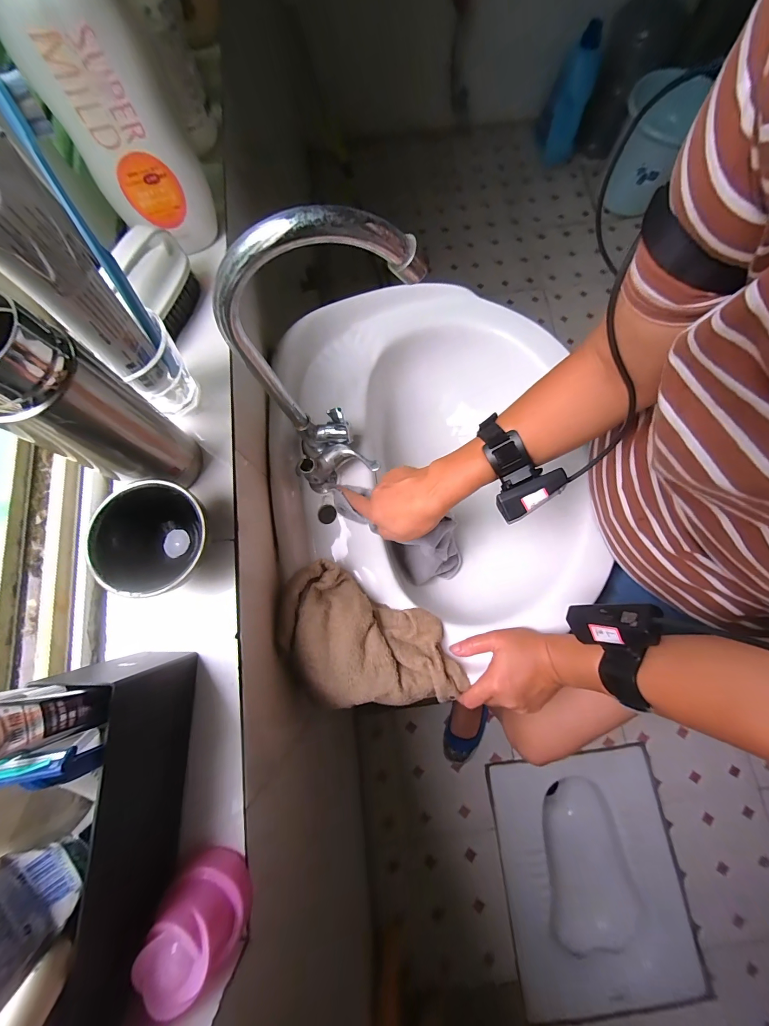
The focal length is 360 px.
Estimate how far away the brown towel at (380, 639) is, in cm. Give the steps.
Opposite edges: (283, 589), (469, 686)
True size ≈ 23.8 cm
Size in pixels = √((469 − 283)² + (686 − 589)²) = 210 px
Distance from the camera = focal length × true size ÷ size in pixels = 360 × 23.8 ÷ 210 = 40.8 cm
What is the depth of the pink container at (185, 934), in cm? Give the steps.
Opposite edges: (245, 859), (141, 1001)
True size ≈ 11.5 cm
Size in pixels = √((245 − 141)² + (1001 − 859)²) = 176 px
Distance from the camera = focal length × true size ÷ size in pixels = 360 × 11.5 ÷ 176 = 23.5 cm
